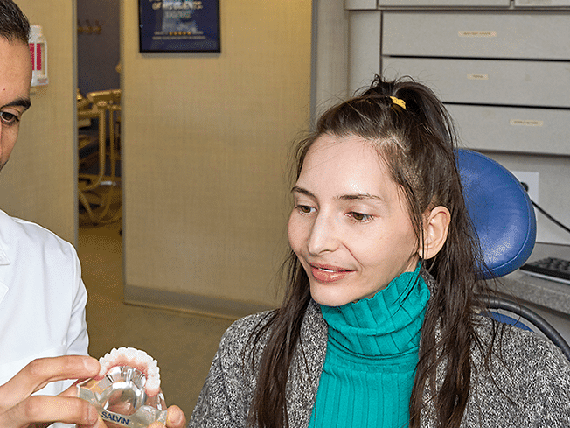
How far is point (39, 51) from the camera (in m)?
3.227
